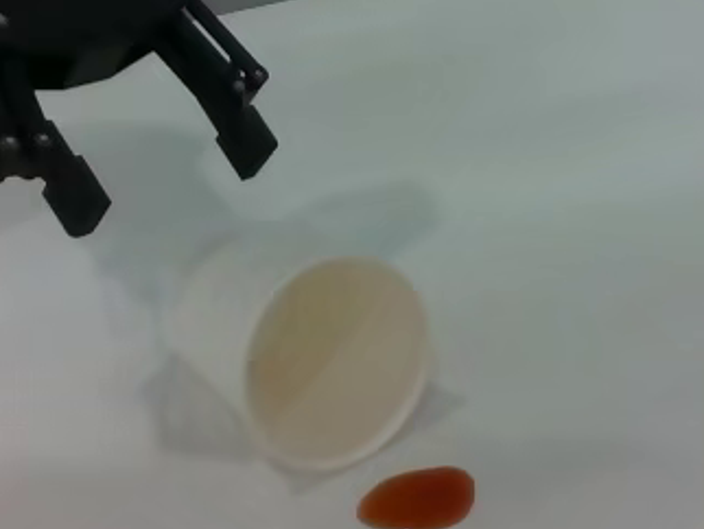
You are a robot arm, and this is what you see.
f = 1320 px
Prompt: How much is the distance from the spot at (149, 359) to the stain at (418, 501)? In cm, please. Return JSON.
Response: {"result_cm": 14.0}

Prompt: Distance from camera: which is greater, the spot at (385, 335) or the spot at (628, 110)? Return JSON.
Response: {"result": "spot at (628, 110)"}

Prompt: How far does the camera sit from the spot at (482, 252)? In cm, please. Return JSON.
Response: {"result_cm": 57.0}

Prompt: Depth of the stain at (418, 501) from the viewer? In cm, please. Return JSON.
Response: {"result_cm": 43.7}

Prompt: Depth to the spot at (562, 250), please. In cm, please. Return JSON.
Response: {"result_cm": 56.5}

